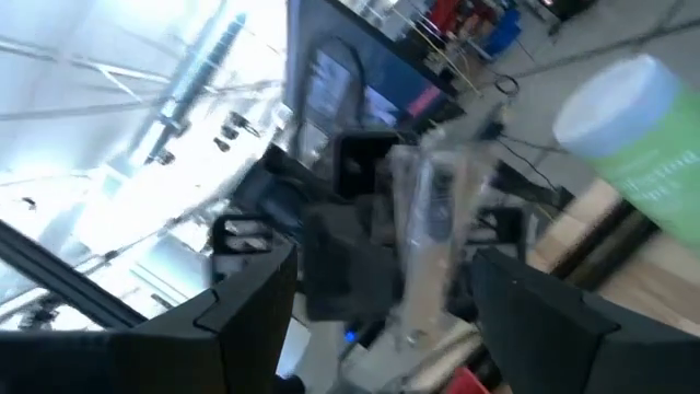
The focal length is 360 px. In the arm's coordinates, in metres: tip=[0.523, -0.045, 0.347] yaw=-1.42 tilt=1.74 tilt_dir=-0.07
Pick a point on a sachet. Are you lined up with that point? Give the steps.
Sachet: pixel (433, 213)
Spot straight below the gripper: (408, 277)
Error right in the picture ≈ 0.019 m
Error up in the picture ≈ -0.006 m (as if seen from straight overhead; perspective puts the point's pixel above the landing spot)
Picture right, in the arm's axes = (cos(yaw), sin(yaw)) = (cos(-1.42), sin(-1.42)) = (0.150, -0.989)
Picture up, in the arm's axes = (-sin(yaw), cos(yaw)) = (0.989, 0.150)
Move = error right × picture right + error up × picture up = 0.019 × (0.150, -0.989) + (-0.006) × (0.989, 0.150) = (-0.003, -0.020) m
New position = tip + move = (0.523, -0.045) + (-0.003, -0.020) = (0.520, -0.065) m
Length of the move = √((-0.003)² + (-0.020)²) = 0.02022 m
Lined up (within 0.02 m)? 0.02022 ≥ 0.02, so no
